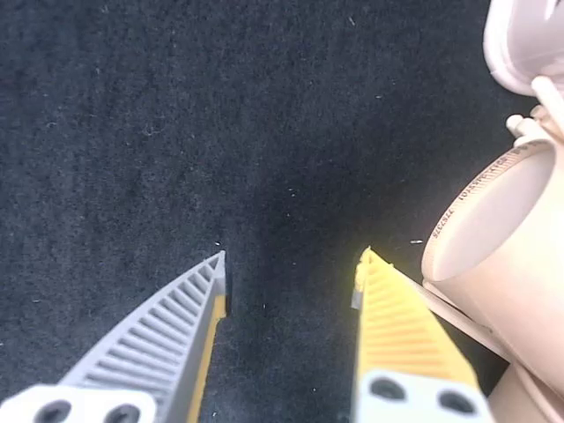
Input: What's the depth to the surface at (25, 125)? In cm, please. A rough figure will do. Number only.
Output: 14
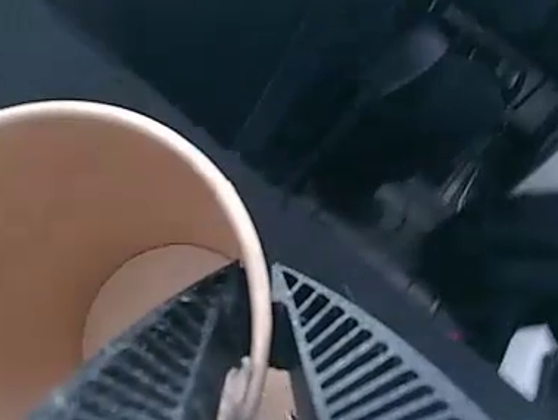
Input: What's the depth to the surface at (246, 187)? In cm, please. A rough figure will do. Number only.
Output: 51
